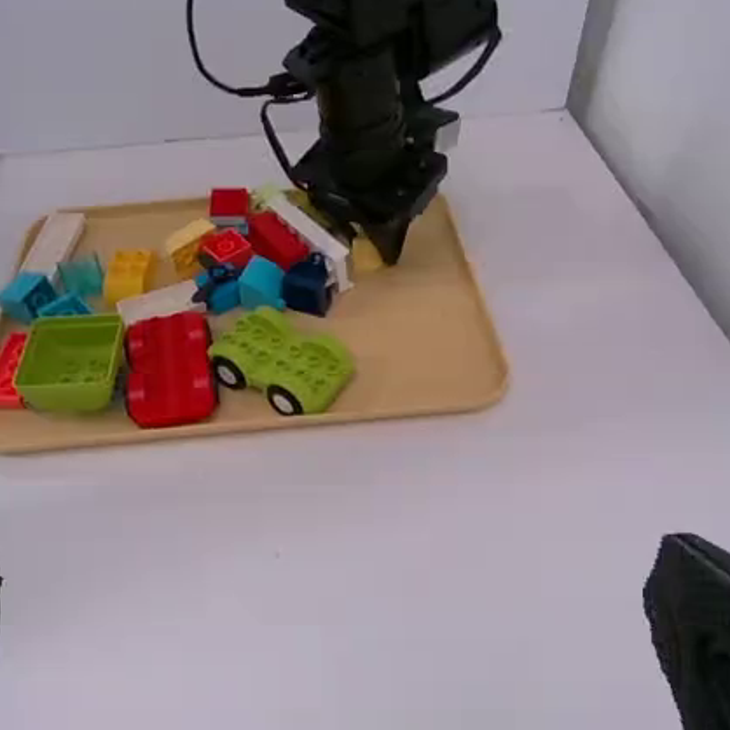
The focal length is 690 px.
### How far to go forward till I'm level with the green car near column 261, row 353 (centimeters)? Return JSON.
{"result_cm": 36}

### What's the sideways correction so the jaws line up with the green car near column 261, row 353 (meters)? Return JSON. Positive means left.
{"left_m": 0.05}

